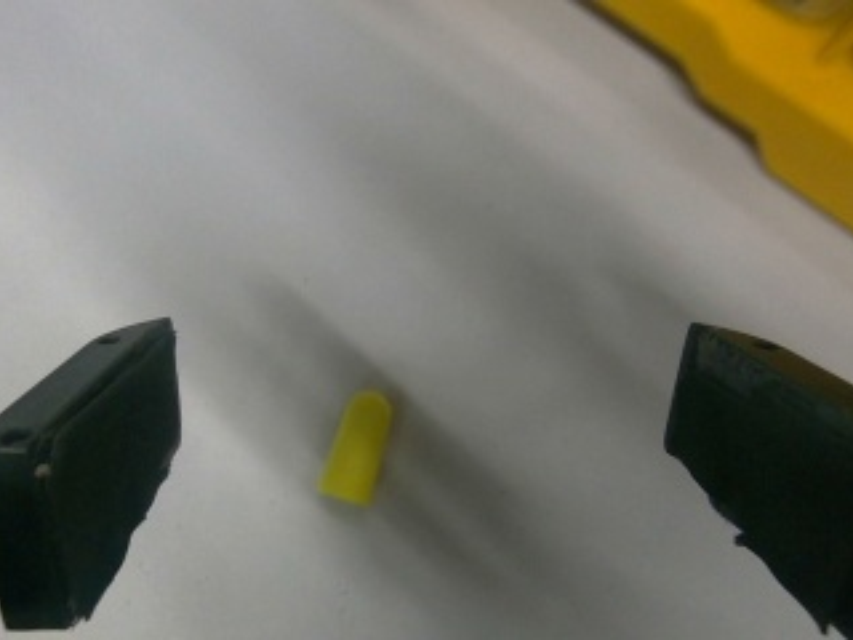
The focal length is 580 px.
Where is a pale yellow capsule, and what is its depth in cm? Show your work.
Pixel: (355, 457)
Opposite edges: (342, 500), (378, 393)
Span in the image = sqrt((378 - 342)^2 + (500 - 393)^2) = 113 px
True span: about 2.4 cm
Depth = focal length * true span / span in the image = 580 * 2.4 / 113 = 12.3 cm
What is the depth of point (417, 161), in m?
0.149
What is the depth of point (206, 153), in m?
0.151
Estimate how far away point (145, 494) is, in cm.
8.2
